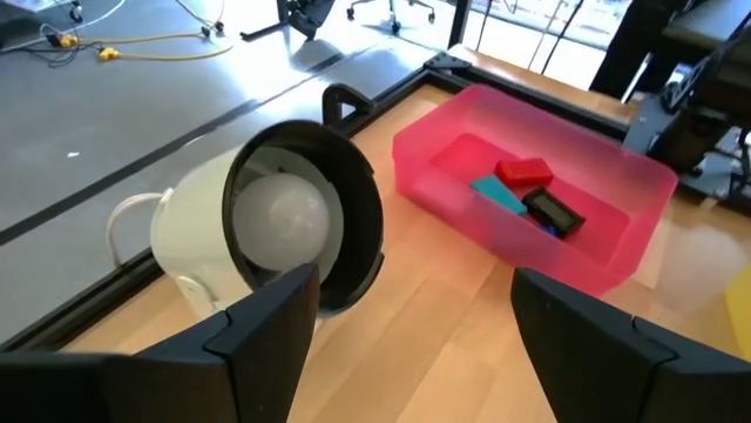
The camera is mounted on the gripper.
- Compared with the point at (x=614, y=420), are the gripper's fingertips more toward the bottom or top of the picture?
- The gripper's fingertips are nearer the top of the picture than the point at (x=614, y=420).
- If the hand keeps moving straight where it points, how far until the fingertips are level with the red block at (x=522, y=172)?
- The approach-axis offset between the TCP and the red block at (x=522, y=172) is 352 mm.
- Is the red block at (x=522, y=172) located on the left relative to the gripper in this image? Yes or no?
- no
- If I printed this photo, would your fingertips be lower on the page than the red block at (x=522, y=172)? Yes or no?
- Yes.
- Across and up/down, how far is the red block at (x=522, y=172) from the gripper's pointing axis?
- The alignment correction needed for the red block at (x=522, y=172) in gripper coordinates is 162 mm right and 52 mm down.
